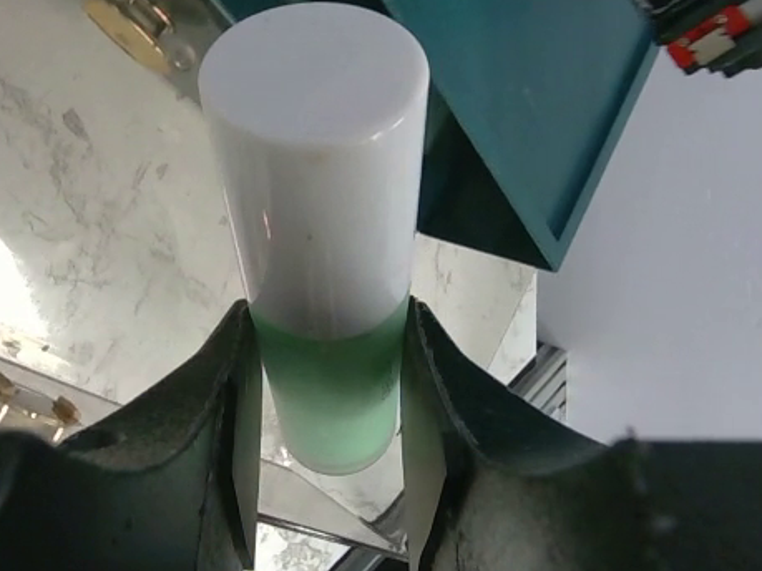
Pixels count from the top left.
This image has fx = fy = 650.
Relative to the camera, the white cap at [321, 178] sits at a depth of 85 millimetres.
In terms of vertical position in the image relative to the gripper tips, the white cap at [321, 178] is further up.
